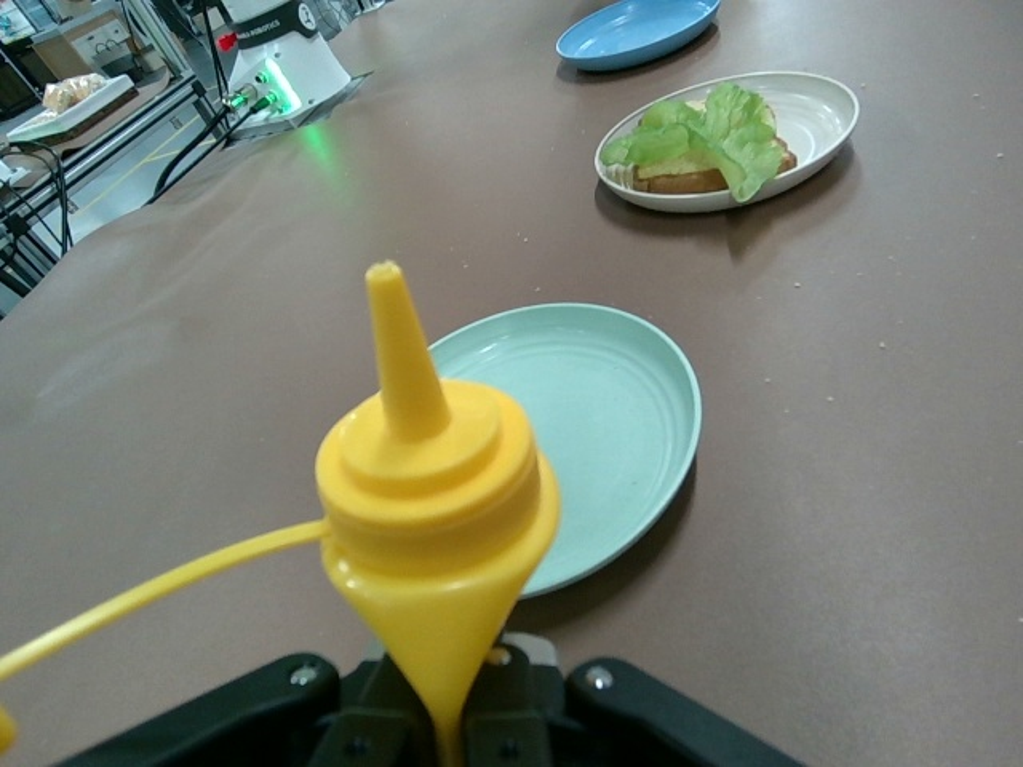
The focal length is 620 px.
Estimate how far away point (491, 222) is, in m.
0.550
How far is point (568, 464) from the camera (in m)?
0.324
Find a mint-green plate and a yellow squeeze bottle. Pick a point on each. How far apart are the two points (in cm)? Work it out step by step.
Mint-green plate: pixel (605, 387), depth ≈ 35.3 cm
Yellow squeeze bottle: pixel (435, 480), depth ≈ 9.4 cm
Difference across the image ≈ 6.4 cm
Depth difference = 35.3 - 9.4 = 25.9 cm
Total distance = √(difference across the image² + depth difference²) = √(6.4² + 25.9²) = 26.7 cm
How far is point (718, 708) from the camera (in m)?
0.227
